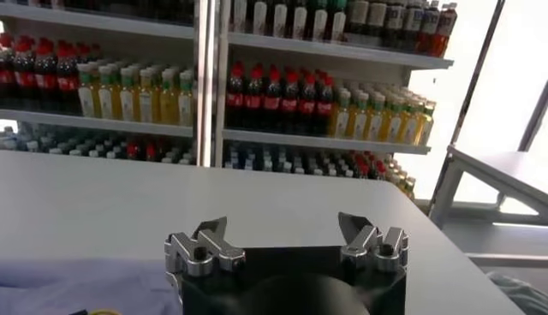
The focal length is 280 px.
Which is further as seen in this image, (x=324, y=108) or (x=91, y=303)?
(x=324, y=108)

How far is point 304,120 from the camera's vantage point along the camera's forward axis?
1145 millimetres

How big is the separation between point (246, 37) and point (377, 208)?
78.8 cm

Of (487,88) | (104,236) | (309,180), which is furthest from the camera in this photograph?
(487,88)

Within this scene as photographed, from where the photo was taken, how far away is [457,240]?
1.86 meters

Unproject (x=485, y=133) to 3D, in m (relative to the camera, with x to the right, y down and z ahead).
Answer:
(1.384, -0.178, 1.866)

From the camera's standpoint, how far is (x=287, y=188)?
0.57 m

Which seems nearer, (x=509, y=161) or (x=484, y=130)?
(x=509, y=161)

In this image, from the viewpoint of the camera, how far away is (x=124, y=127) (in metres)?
1.07

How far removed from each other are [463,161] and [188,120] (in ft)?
3.31

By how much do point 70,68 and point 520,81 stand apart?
238.9cm

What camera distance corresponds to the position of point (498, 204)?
6.970 ft

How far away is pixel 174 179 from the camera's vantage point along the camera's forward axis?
0.55 meters

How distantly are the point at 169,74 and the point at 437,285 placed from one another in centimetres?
104.8

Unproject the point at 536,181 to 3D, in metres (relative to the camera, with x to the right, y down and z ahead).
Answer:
(0.716, 0.056, 0.777)

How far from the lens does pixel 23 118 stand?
1.05 meters

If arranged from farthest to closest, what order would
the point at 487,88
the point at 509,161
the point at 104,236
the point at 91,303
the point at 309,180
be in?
the point at 487,88 → the point at 509,161 → the point at 309,180 → the point at 104,236 → the point at 91,303

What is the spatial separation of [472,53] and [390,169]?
88.2 centimetres

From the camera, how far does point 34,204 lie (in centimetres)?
42.5

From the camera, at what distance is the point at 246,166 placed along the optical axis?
1.21m

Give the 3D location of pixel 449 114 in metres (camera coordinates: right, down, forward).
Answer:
(1.039, -0.281, 1.704)

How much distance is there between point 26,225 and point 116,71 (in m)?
0.86

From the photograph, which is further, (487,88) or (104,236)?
(487,88)
